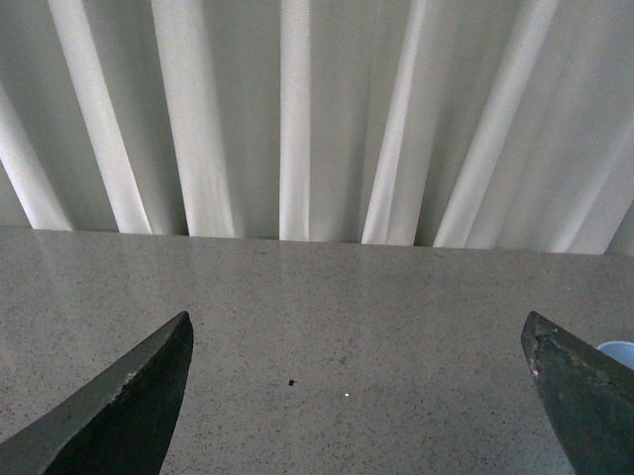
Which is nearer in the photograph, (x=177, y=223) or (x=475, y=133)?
(x=475, y=133)

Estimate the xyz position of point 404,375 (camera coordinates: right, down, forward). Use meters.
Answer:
(0.096, 0.145, 0.432)

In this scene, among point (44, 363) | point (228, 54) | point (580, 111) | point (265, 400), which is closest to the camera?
point (265, 400)

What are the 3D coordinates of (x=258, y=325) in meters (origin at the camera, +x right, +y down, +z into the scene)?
(-0.073, 0.102, 0.494)

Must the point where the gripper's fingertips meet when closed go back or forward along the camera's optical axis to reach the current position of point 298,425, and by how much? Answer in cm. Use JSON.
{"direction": "forward", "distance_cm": 27.8}

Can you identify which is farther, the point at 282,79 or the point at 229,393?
the point at 282,79

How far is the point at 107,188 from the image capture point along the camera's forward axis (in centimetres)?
62.8

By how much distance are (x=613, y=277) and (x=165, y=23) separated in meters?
0.718

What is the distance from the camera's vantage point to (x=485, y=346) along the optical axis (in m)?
0.470

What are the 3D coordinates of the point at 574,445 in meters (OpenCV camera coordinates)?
(0.054, 0.043, 0.083)

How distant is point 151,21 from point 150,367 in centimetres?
55.5

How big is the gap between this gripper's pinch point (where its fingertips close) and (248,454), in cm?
31.2

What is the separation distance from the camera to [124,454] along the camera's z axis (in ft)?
0.232

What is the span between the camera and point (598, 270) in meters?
0.610

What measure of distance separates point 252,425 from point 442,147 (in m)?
0.454

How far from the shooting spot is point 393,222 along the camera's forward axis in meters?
0.629

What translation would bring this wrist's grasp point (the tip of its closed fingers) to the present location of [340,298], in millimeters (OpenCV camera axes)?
(23, 54, 439)

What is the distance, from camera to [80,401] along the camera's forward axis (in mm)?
67

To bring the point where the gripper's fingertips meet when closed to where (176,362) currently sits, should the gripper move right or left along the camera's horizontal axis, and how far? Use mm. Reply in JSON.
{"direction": "left", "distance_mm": 40}

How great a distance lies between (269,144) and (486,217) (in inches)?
14.10

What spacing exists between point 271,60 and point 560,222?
0.514 m

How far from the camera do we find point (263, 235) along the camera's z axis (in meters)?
0.692

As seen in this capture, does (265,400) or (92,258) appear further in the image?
(92,258)

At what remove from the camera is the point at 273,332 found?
0.483m

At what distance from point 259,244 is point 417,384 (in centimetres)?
34.1

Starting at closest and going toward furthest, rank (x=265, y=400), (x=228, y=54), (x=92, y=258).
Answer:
(x=265, y=400) → (x=228, y=54) → (x=92, y=258)

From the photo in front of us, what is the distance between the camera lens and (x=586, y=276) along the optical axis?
0.596m
